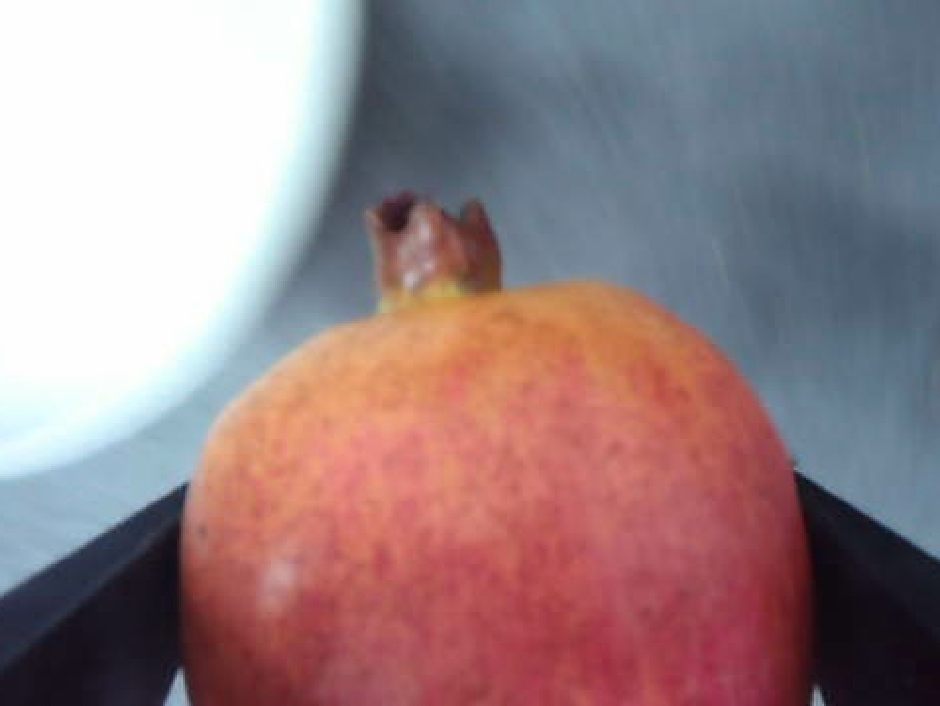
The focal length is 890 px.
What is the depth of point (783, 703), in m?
0.09
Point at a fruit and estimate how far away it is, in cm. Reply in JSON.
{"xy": [496, 535], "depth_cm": 7.8}
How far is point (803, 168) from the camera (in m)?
0.17
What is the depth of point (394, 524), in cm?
7.9
